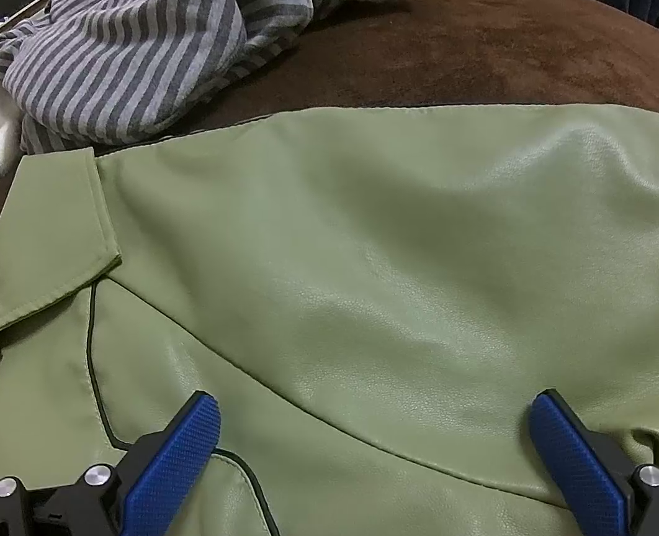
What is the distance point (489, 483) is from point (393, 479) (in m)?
0.027

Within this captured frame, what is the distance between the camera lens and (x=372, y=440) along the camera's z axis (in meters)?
0.097

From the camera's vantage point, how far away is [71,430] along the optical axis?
4.29 inches

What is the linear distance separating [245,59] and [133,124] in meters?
0.099

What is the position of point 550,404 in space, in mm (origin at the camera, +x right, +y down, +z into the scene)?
(60, 37, 87)

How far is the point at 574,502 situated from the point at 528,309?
6.1cm

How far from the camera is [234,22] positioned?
224 millimetres

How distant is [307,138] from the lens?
0.161 meters

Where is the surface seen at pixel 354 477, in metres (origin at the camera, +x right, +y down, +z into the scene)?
(0.006, 0.055, 0.091)

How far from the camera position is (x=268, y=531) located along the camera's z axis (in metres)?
0.084

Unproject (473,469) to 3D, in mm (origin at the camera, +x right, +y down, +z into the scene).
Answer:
(38, 55, 89)

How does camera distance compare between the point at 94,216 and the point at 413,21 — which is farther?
the point at 413,21

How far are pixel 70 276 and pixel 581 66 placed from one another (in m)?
0.367

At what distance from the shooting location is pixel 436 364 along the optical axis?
106mm

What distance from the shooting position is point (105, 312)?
0.448 feet

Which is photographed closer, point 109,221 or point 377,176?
point 377,176

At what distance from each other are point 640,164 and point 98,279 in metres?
0.236

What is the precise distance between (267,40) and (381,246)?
222 mm

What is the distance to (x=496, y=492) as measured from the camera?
8.4cm

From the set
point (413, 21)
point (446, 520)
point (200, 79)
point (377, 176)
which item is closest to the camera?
point (446, 520)

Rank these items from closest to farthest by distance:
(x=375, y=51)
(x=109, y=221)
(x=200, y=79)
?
(x=109, y=221) → (x=200, y=79) → (x=375, y=51)

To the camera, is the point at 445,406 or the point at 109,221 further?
the point at 109,221

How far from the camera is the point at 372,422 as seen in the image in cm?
10.0
